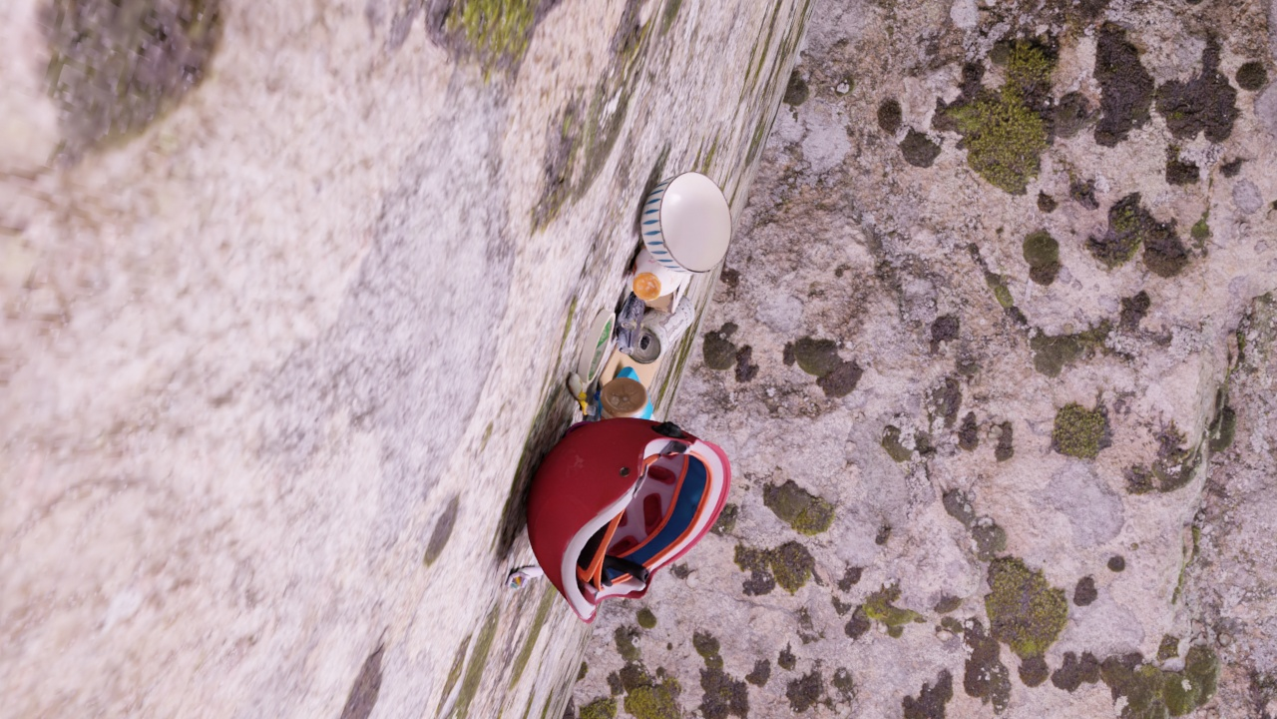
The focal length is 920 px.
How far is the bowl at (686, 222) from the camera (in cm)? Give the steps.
Edges: (686, 172), (686, 272)
True size ≈ 11.6 cm
Size in pixels = 272 − 172 = 100 px
Distance from the camera = focal length × true size ÷ size in pixels = 920 × 11.6 ÷ 100 = 106.7 cm
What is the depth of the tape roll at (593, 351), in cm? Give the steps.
Edges: (607, 309), (585, 383)
True size ≈ 8.7 cm
Size in pixels = √((607 − 585)² + (383 − 309)²) = 77 px
Distance from the camera = focal length × true size ÷ size in pixels = 920 × 8.7 ÷ 77 = 103.9 cm
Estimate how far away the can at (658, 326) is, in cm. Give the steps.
Edges: (631, 358), (689, 300)
True size ≈ 11.5 cm
Size in pixels = √((689 − 631)² + (358 − 300)²) = 82 px
Distance from the camera = focal length × true size ÷ size in pixels = 920 × 11.5 ÷ 82 = 129.0 cm
